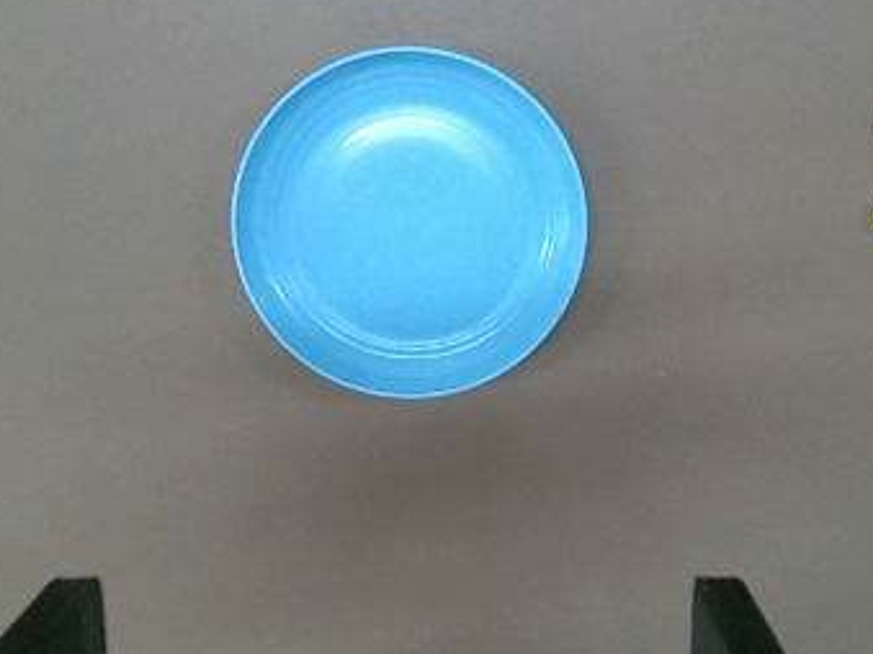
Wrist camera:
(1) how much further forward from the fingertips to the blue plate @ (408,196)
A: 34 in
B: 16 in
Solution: B
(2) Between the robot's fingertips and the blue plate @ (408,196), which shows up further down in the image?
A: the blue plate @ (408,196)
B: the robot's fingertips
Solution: B
